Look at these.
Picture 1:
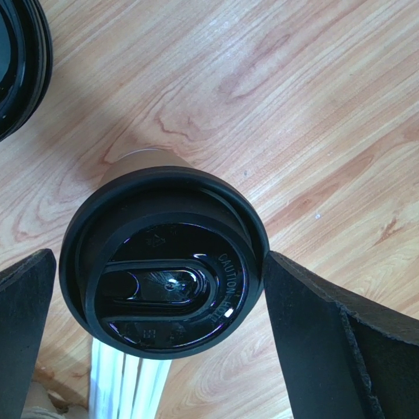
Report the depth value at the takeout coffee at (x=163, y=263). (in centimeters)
Approximately 14.0 cm.
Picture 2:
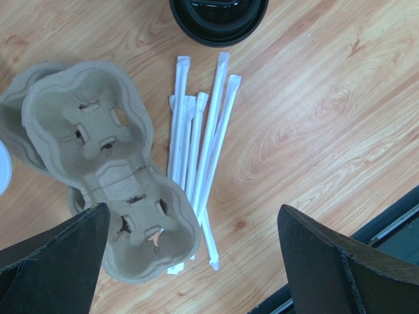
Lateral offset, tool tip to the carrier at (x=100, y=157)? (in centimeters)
My estimate is 9.5 cm to the left.
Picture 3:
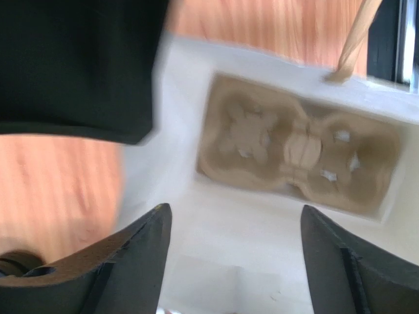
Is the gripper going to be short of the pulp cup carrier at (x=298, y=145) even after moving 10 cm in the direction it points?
Yes.
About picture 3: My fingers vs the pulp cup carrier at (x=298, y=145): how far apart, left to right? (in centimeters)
Close to 7.1 cm to the right.
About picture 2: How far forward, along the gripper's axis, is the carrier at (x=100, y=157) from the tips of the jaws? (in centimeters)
12.9 cm or so.
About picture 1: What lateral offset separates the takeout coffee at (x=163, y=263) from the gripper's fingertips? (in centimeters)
Just about 0.2 cm to the right.
